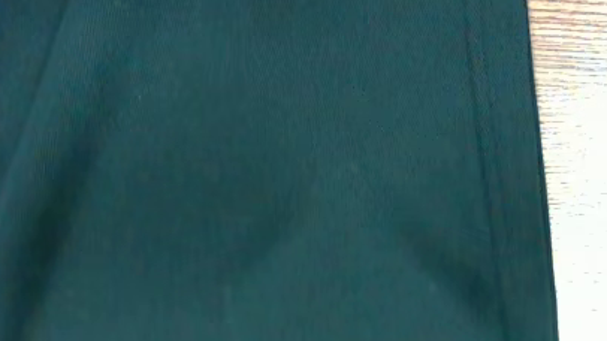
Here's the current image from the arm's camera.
Prompt: What is the distance between the camera and pixel [118, 301]?
Response: The depth is 21.2 cm.

Prompt: how much behind pixel [402, 69] is pixel [35, 169]
Response: My estimate is 2.7 cm.

Prompt: Find the depth of pixel [59, 93].
Response: Somewhere near 19.1 cm.

